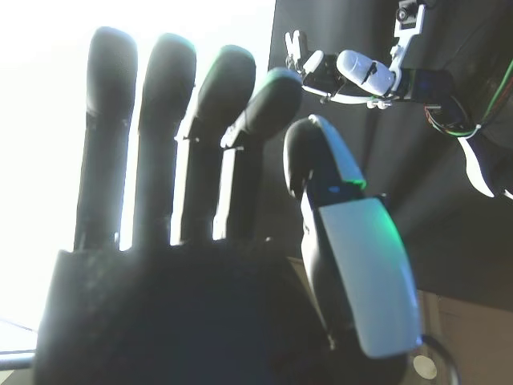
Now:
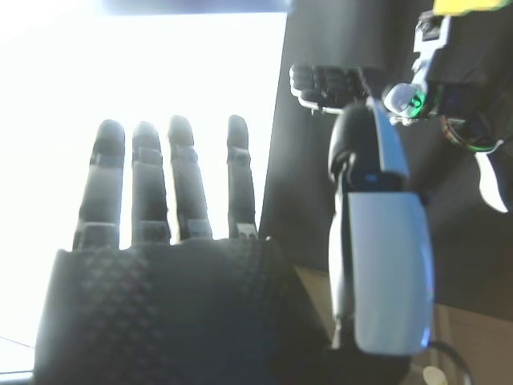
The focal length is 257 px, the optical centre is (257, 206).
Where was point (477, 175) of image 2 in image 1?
[463, 160]
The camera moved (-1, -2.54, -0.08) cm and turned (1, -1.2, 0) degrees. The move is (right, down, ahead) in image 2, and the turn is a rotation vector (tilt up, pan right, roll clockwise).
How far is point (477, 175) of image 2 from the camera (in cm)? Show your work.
Match in image 1: (463, 160)
Lens distortion: too large to triangulate
Depth by eye ≈ 69.2 cm
